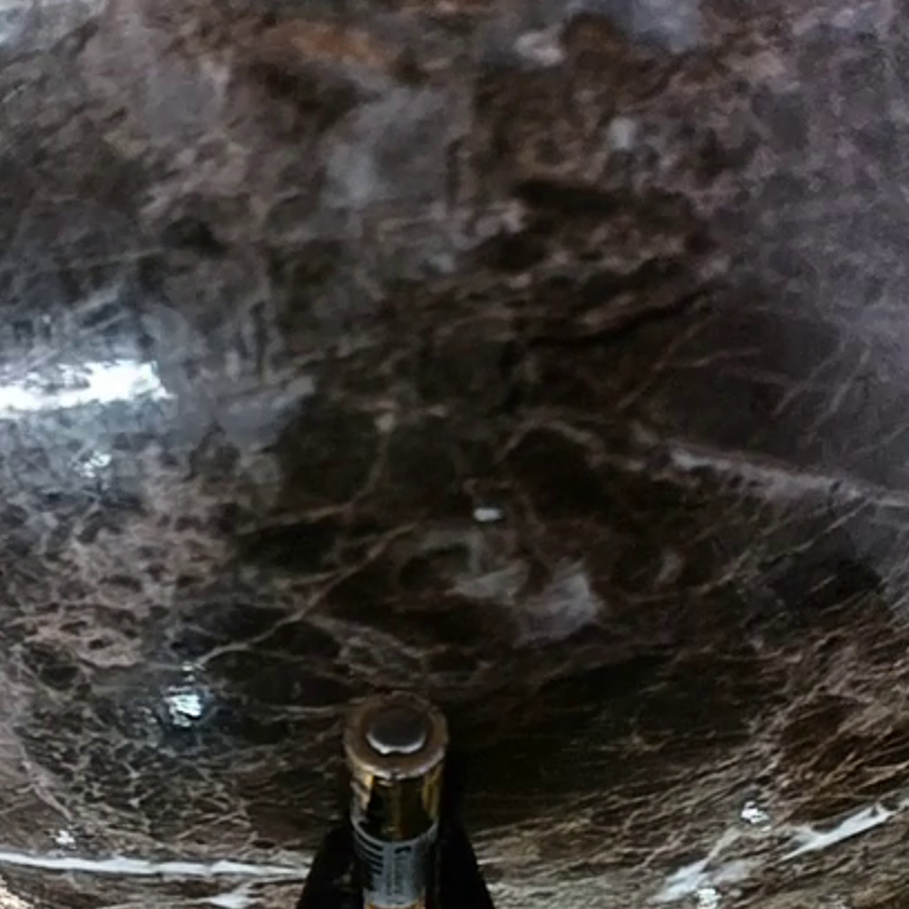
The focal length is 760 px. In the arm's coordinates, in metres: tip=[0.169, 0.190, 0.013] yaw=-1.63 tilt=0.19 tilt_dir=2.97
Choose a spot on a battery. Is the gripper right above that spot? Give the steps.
Battery: at (397, 734)
Where the gripper would land: (391, 857)
Offset right in the picture ≈ 0.001 m
Offset up in the picture ≈ 0.032 m
Picture right, in the arm's axes = (cos(yaw), sin(yaw)) = (cos(-1.63), sin(-1.63)) = (-0.059, -0.998)
Picture up, in the arm's axes = (-sin(yaw), cos(yaw)) = (0.998, -0.059)
Move = offset right × picture right + offset up × picture up = 0.001 × (-0.059, -0.998) + 0.032 × (0.998, -0.059) = (0.032, -0.003) m
Target = tip + move = (0.169, 0.190) + (0.032, -0.003) = (0.201, 0.187) m
Distance to move = √(0.032² + (-0.003)²) = 0.032 m
Lined up (within 0.02 m)? 0.032 ≥ 0.02, so no
